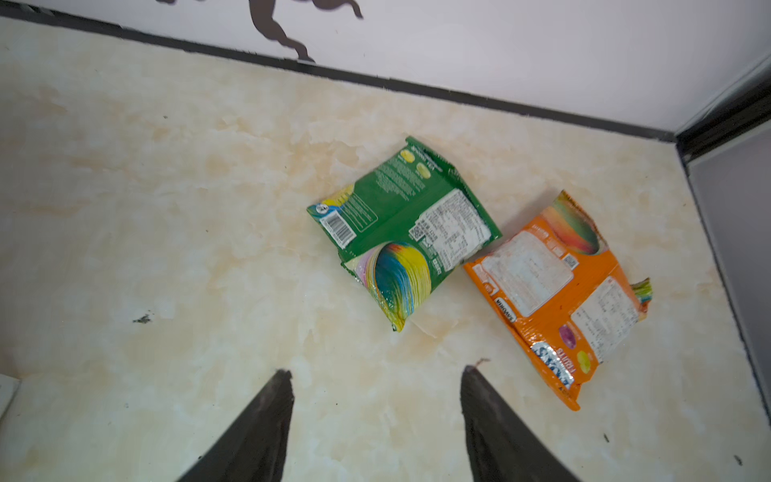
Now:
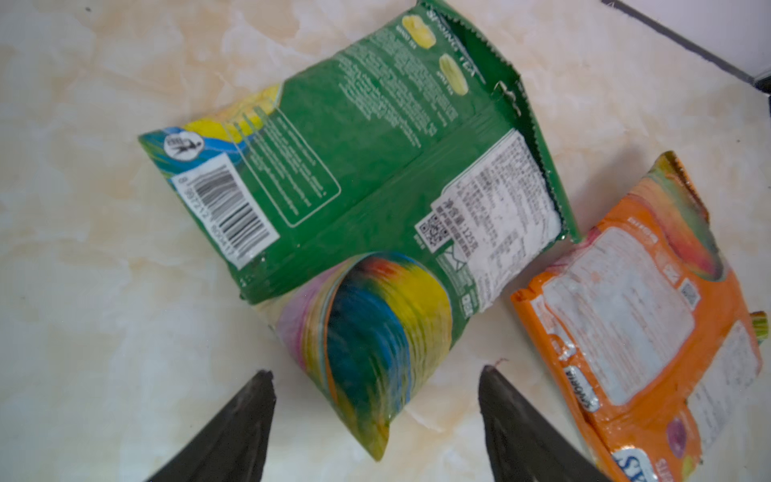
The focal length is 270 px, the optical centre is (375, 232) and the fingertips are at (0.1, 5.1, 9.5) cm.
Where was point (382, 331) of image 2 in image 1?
[396, 271]
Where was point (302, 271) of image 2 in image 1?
[365, 248]
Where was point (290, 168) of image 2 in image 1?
[359, 212]
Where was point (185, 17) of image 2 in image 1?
[316, 163]
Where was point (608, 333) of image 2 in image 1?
[516, 279]
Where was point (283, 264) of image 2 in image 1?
[358, 246]
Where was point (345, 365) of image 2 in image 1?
[382, 283]
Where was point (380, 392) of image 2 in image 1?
[398, 296]
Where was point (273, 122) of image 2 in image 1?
[352, 197]
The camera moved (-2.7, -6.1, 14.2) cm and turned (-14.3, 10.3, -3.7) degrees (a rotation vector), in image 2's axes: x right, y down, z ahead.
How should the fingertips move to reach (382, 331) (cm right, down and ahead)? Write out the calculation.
In image 1: (396, 271)
Lens distortion: small
Corrected for the turn = (396, 271) rotated by (14.3, -10.3, 3.7) degrees = (347, 203)
Disparity in y = 203 - 331 = -128 px
Pixels from centre = 203 - 232 = -29 px
Depth = (focal length · move down - pixels from centre · move ahead) / disparity = (270 · (-6.1) - (-29) · 14.2) / (-128) = (-1647 - (-411.8)) / (-128) = -1235.2 / (-128) = 9.7 cm
Right of the camera ≈ 0.2 cm
Down from the camera ≈ 3.3 cm
From the fingertips = (right, down, depth) - fingertips = (0.2, 3.3, 9.7) - (0.1, 5.1, 9.5) = (0.1, -1.8, 0.2) cm
If I closed now, would that point be between the fingertips? maybe
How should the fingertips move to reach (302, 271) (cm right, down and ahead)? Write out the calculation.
In image 1: (365, 248)
Lens distortion: small
Corrected for the turn = (365, 248) rotated by (14.3, -10.3, 3.7) degrees = (316, 177)
Disparity in y = 177 - 271 = -94 px
Pixels from centre = 177 - 232 = -55 px
Depth = (focal length · move down - pixels from centre · move ahead) / disparity = (270 · (-6.1) - (-55) · 14.2) / (-94) = (-1647 - (-781)) / (-94) = -866 / (-94) = 9.2 cm
Right of the camera = (x - centre x) · depth / focal length = (302 - 375) · 9.2 / 270 = -2.5 cm
Down from the camera = (y - centre y) · depth / focal length = (271 - 232) · 9.2 / 270 = 1.3 cm
From the fingertips = (right, down, depth) - fingertips = (-2.5, 1.3, 9.2) - (0.1, 5.1, 9.5) = (-2.6, -3.8, -0.3) cm
If I closed now, would that point be between the fingertips? no
